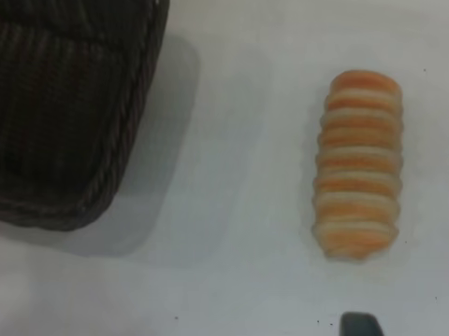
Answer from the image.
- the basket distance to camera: 47.8 centimetres
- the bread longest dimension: 14.1 centimetres
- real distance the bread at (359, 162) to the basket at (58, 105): 25.7 centimetres
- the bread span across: 6.2 centimetres
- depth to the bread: 40.4 centimetres
